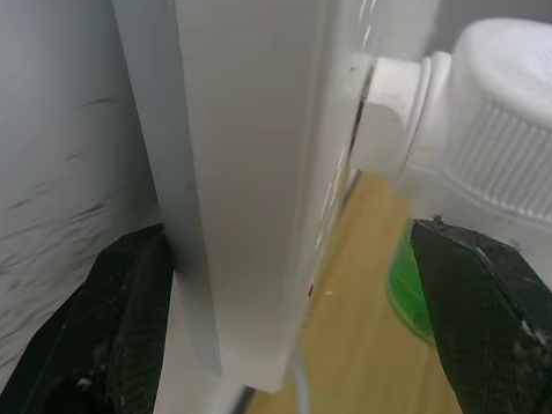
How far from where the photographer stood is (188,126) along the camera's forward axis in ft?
0.22

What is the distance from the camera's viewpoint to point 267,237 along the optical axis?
8.1 cm

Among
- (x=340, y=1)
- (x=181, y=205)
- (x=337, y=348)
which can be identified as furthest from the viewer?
(x=337, y=348)

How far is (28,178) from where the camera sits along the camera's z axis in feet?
0.24

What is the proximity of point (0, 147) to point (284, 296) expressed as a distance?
0.190 feet

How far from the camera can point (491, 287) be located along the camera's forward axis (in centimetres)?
6.9

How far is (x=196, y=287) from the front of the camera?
0.09 m

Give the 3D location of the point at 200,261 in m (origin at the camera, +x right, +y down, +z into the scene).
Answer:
(-0.015, 0.010, 0.088)

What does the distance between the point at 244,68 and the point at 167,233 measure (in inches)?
1.43

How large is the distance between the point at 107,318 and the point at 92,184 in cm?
3.2

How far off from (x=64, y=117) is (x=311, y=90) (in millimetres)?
42

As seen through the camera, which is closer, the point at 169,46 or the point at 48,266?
the point at 169,46

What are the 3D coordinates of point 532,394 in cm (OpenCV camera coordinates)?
(3.4, 2.5, 6.1)

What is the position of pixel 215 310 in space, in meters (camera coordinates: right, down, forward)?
(-0.013, 0.022, 0.100)

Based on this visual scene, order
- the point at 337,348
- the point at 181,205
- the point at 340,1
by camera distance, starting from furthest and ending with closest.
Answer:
the point at 337,348 → the point at 181,205 → the point at 340,1

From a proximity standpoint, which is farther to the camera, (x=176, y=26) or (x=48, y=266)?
(x=48, y=266)

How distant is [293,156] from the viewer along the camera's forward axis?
0.07 metres

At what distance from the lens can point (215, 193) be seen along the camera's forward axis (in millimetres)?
75

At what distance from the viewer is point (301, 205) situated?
0.07 metres

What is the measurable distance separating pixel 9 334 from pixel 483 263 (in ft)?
0.27

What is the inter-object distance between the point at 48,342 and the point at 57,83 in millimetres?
39

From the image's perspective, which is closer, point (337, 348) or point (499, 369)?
point (499, 369)

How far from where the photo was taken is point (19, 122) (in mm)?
67
